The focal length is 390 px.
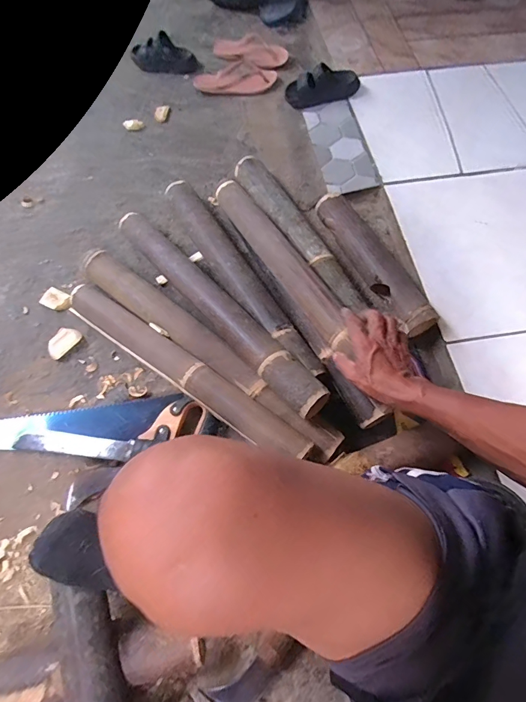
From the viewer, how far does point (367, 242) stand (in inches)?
30.94

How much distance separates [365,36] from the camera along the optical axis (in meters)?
1.158

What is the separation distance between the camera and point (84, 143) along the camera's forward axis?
1014 mm

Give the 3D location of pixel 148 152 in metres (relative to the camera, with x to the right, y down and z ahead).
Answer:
(-0.296, -0.511, 1.013)

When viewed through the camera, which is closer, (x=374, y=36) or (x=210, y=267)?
(x=210, y=267)

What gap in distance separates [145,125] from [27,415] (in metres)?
0.796

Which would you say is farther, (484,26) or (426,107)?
(484,26)

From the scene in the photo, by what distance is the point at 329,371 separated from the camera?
0.693 m

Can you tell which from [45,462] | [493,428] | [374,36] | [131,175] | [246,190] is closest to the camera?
[493,428]

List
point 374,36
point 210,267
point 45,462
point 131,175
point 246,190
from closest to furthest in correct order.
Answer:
1. point 45,462
2. point 210,267
3. point 246,190
4. point 131,175
5. point 374,36

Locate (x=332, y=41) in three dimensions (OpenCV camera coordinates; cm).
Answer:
(20.4, -90.7, 115.5)

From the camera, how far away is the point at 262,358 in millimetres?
659

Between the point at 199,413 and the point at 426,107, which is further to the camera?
the point at 426,107

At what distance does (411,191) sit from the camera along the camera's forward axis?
2.815 feet

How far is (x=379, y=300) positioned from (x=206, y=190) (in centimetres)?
50.0

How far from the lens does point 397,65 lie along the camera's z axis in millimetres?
1144

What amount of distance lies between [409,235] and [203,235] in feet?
1.410

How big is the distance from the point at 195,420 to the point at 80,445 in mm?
202

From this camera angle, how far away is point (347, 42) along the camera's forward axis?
113.6 centimetres

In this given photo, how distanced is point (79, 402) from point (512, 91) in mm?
1314

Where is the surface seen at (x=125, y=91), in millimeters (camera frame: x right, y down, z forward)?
(-393, -742, 1127)

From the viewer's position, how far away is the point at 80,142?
101.1 cm

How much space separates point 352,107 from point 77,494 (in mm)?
1080
